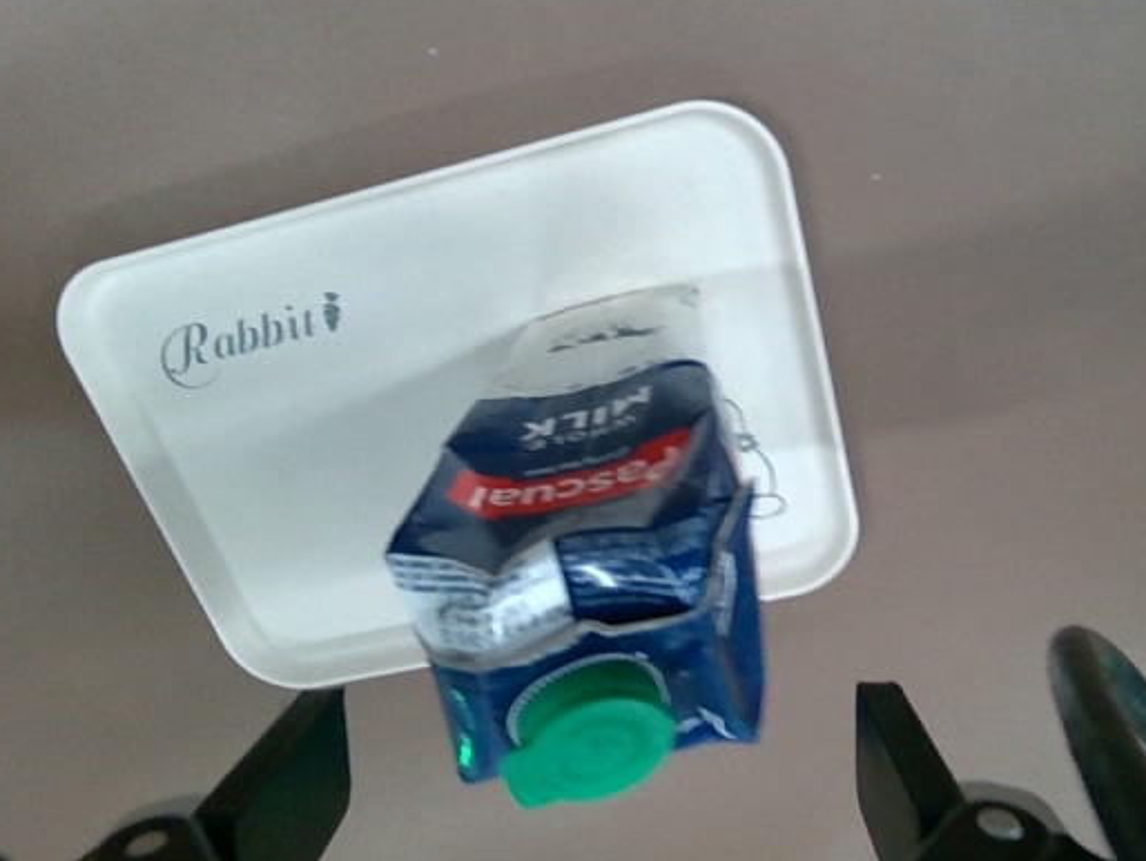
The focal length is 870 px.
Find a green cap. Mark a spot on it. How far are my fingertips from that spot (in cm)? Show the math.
Where the fingertips would meet: pixel (602, 699), depth ≈ 16.4 cm
Green cap: pixel (583, 743), depth ≈ 16.3 cm
Ahead = object depth − fingertip depth = 16.3 − 16.4 = -0.1 cm
Right of the fingertips ≈ -0.4 cm
Down from the fingertips ≈ 0.8 cm
Straight-line distance = √(ahead² + right² + down²) = √((-0.1)² + (-0.4)² + 0.8²) = 0.9 cm
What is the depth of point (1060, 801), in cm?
44.3
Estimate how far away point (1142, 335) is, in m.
0.350
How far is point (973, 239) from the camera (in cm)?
33.9
